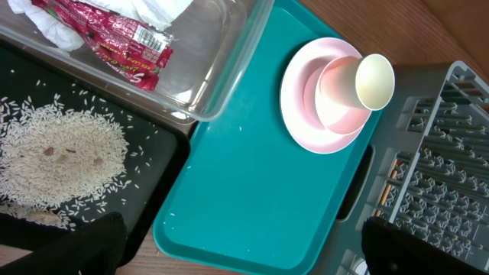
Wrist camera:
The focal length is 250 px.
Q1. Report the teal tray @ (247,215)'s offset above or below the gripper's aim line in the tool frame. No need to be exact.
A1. 22 cm down

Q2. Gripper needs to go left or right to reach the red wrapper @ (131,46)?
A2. left

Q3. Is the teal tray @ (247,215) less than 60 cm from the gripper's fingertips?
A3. yes

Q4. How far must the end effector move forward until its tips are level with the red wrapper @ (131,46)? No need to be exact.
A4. 22 cm

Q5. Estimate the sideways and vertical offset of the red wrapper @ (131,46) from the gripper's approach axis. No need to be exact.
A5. 13 cm to the left; 4 cm up

